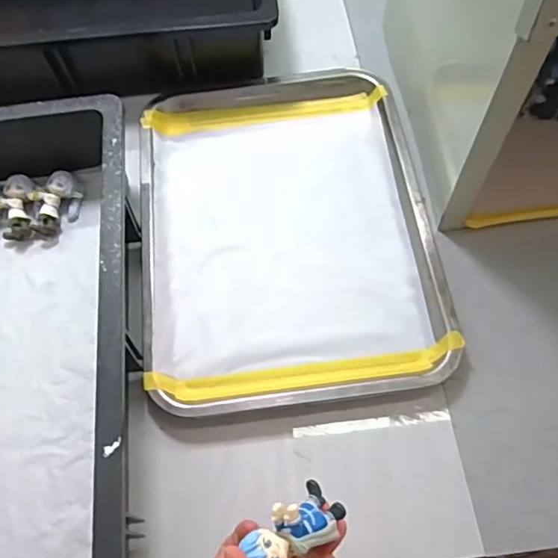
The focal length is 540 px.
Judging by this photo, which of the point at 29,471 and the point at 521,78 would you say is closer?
the point at 521,78

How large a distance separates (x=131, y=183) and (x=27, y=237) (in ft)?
0.36

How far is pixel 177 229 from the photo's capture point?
520mm

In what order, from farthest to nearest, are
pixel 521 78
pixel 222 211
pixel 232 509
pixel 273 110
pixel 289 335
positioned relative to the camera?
1. pixel 273 110
2. pixel 222 211
3. pixel 289 335
4. pixel 232 509
5. pixel 521 78

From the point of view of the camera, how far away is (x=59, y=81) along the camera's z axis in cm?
55.9

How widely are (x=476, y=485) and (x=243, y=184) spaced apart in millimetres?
343

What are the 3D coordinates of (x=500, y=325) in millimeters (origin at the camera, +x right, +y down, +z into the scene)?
(193, 40, 474)

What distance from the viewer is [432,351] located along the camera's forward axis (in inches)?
17.90

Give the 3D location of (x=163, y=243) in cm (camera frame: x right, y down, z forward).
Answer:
(-10.8, -3.3, 51.0)

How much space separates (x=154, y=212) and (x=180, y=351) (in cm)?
13.9

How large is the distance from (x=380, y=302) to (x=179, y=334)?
0.18 m

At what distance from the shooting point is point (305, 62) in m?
0.62

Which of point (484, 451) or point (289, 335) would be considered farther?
point (289, 335)

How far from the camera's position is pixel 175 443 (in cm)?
43.6

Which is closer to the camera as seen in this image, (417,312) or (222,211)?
(417,312)

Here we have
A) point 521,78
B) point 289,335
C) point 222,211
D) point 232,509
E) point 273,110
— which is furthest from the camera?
point 273,110

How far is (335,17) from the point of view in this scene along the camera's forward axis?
65.5 cm

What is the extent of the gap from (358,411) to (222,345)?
0.418 feet

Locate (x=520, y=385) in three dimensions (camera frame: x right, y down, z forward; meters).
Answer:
(0.199, 0.088, 0.448)

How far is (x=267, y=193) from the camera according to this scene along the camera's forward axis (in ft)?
1.79

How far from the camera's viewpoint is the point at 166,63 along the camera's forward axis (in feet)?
1.88

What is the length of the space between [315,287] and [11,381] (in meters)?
0.27

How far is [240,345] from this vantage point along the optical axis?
1.546 ft
